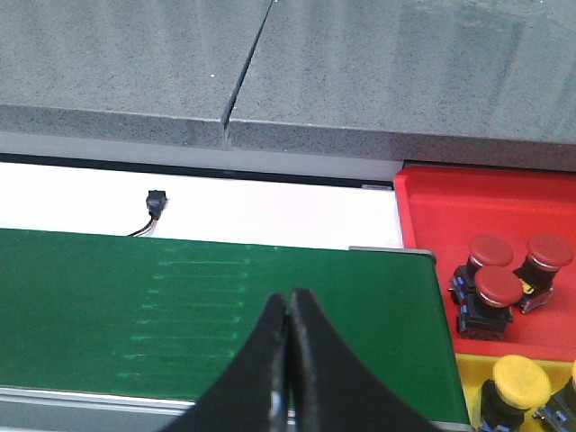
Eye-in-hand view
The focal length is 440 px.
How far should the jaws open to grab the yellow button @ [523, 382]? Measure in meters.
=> The yellow button @ [523, 382]: about 0.037 m.
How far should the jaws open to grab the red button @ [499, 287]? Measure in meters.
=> The red button @ [499, 287]: about 0.036 m.
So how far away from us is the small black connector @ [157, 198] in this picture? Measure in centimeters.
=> I'd say 53.7 cm.
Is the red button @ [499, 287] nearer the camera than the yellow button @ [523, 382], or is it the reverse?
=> The yellow button, by the look of it.
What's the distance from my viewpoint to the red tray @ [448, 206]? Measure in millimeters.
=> About 553 mm from the camera.
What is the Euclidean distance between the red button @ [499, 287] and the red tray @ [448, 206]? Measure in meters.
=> It's about 0.201 m.
